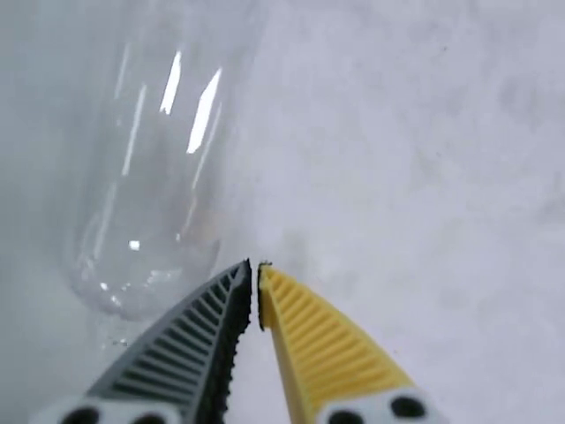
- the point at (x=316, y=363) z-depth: 9.1 centimeters
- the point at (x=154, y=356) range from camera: 9.0 centimeters
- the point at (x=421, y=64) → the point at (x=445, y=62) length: 0.7 centimeters
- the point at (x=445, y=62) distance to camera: 12.8 centimeters
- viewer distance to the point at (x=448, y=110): 13.1 centimeters
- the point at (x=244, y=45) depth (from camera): 12.9 centimeters
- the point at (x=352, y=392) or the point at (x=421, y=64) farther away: the point at (x=421, y=64)
